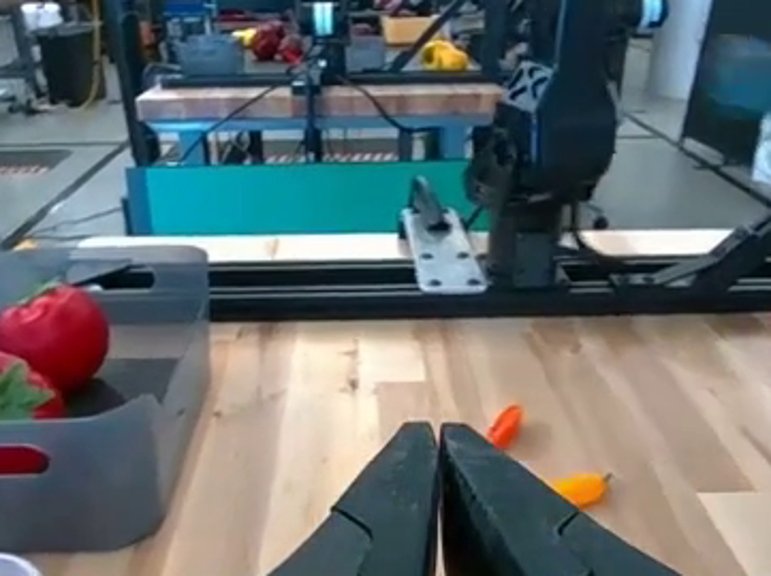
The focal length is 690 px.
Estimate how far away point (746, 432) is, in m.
0.405
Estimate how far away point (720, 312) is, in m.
0.537
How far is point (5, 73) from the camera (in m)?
5.048
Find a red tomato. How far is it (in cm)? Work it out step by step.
Position in the image: (48, 329)
Endpoints: (17, 305), (104, 360)
Span in the image = √((104 - 17)² + (360 - 305)²) = 103 px
Physical span ≈ 5.7 cm
Distance = focal length · physical span / span in the image = 690 · 5.7 / 103 = 38.2 cm
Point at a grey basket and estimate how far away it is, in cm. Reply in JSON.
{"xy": [86, 506], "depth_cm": 31.3}
